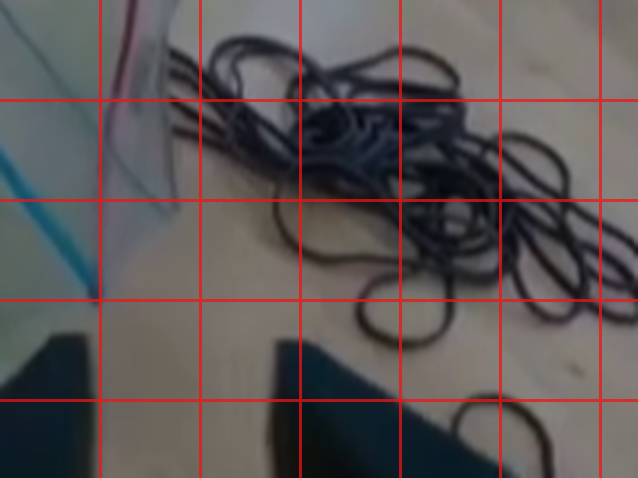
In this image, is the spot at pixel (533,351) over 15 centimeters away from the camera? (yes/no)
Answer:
Yes.
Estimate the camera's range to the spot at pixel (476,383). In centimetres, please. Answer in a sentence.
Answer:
The camera sees the spot at pixel (476,383) at a depth of 32.9 centimeters.
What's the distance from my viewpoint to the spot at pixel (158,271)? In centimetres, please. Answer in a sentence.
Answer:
Seen from the camera, the spot at pixel (158,271) lies at a depth of 31.2 centimeters.
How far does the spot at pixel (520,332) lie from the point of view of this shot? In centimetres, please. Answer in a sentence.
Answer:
In this image, the depth of the spot at pixel (520,332) is roughly 35.0 centimeters.
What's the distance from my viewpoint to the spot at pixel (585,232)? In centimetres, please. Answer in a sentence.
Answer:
In this image, the depth of the spot at pixel (585,232) is roughly 39.2 centimeters.
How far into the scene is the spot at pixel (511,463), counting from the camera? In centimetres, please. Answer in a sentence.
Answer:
The camera is separated from the spot at pixel (511,463) by 31.5 centimeters.
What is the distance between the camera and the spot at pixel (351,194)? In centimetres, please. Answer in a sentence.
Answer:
From the lens, the spot at pixel (351,194) is about 35.6 centimeters away.
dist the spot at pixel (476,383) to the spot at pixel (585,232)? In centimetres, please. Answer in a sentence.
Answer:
In the real scene, the spot at pixel (476,383) and the spot at pixel (585,232) are separated by 8.9 centimeters, point to point.
